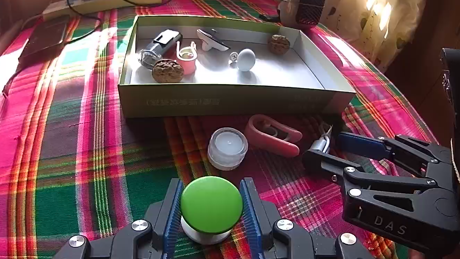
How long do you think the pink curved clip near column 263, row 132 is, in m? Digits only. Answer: 0.046
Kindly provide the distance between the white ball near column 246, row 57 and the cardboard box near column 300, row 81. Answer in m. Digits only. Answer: 0.082
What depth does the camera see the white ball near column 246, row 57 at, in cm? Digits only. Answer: 22.7
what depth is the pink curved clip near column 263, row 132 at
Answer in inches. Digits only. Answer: 6.8
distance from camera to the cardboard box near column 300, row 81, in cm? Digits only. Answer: 25.3
